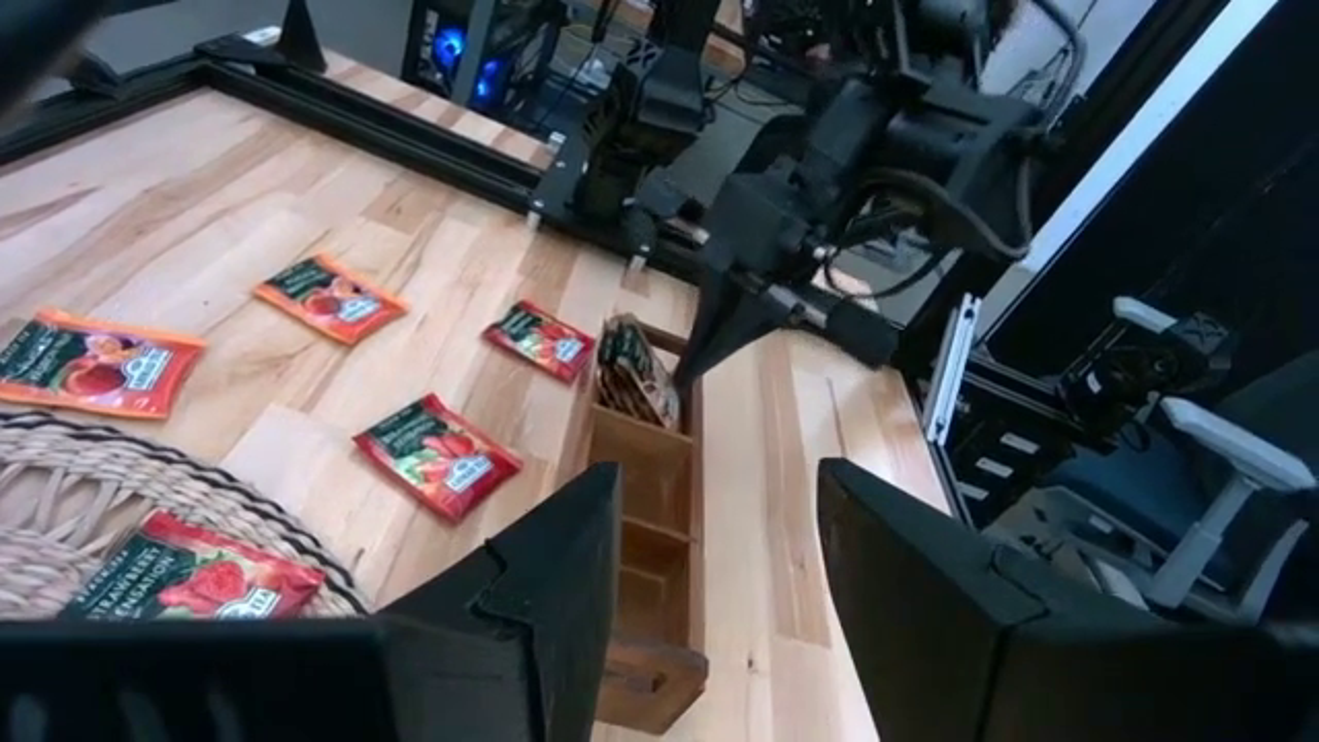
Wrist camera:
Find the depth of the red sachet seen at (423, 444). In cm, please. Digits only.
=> 38.7
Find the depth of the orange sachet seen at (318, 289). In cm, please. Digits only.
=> 44.6
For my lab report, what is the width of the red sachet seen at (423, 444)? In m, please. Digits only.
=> 0.076
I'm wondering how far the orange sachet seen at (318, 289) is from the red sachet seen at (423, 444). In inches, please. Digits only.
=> 5.8
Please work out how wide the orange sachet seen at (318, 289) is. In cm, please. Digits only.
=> 7.7
